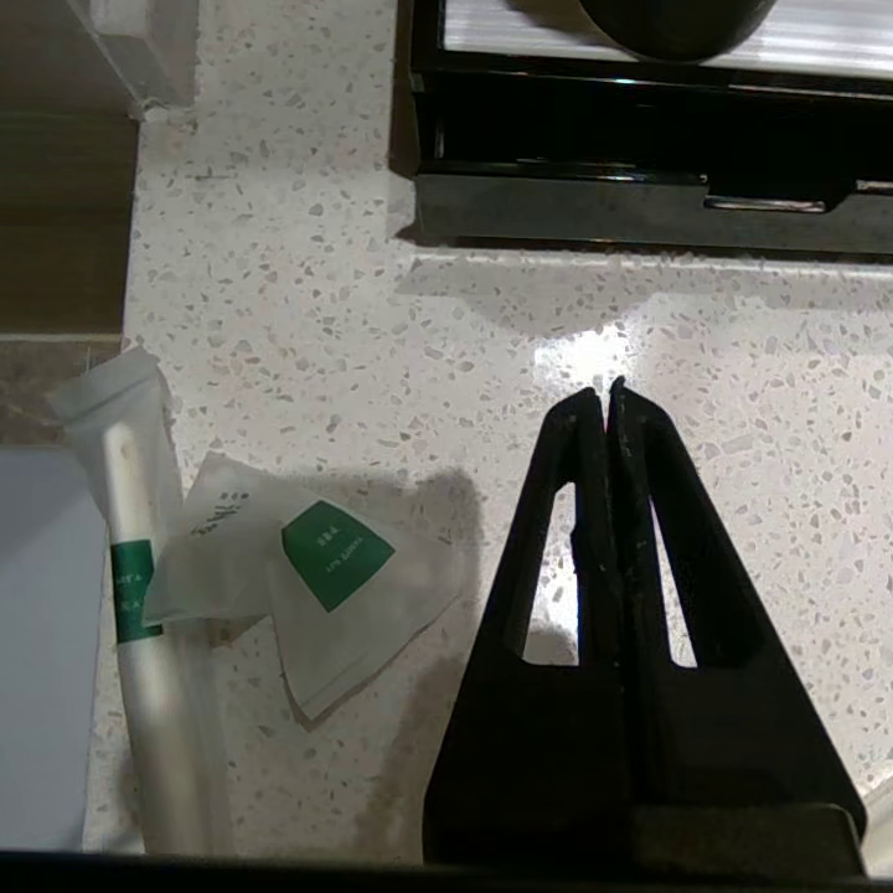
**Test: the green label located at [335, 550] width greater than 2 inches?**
no

